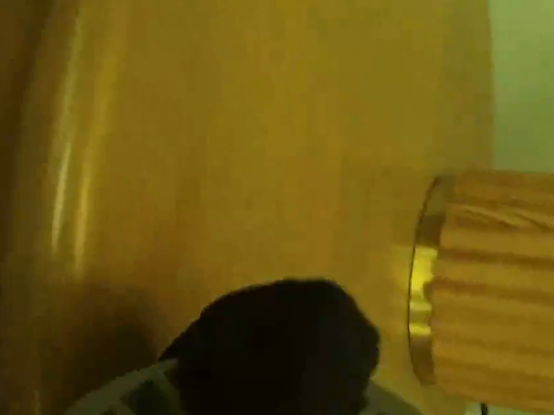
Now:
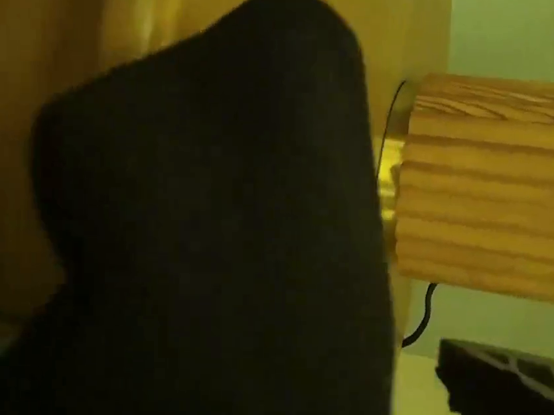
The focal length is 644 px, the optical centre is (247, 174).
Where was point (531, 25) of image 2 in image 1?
out of view
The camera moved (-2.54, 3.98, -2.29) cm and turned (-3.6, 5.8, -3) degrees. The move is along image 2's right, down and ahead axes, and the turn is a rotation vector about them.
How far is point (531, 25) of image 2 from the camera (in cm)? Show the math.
Same point in image 1: out of view, so can't triangulate
Estimated depth ≈ 64.2 cm
